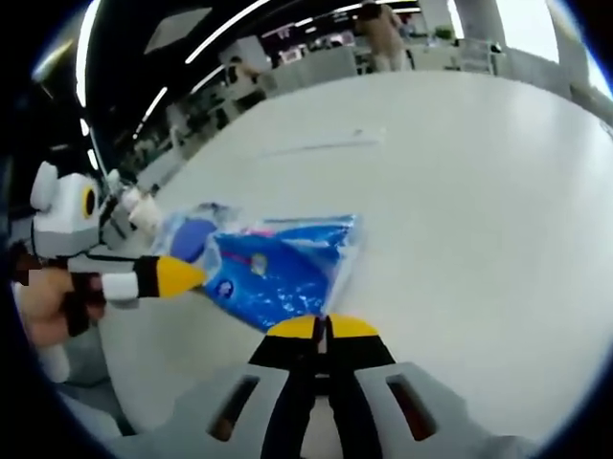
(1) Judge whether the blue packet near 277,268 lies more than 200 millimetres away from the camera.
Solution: No.
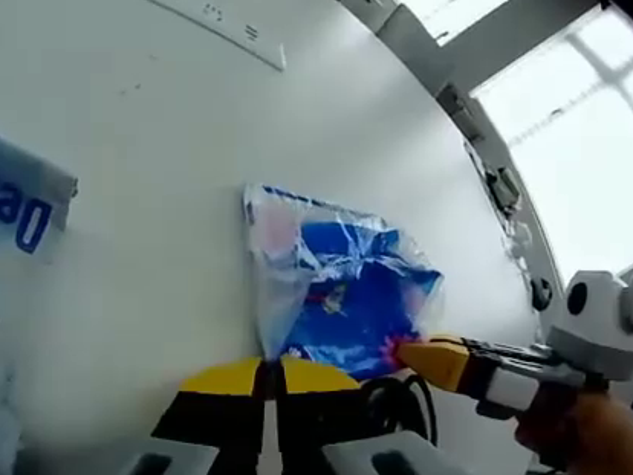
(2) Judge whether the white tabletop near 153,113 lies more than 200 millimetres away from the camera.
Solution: No.
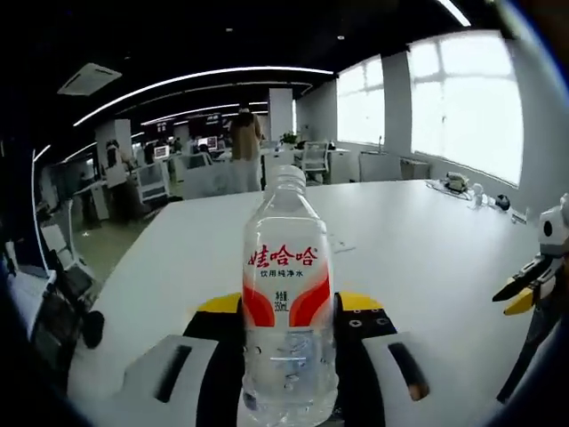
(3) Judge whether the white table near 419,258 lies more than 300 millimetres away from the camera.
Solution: Yes.
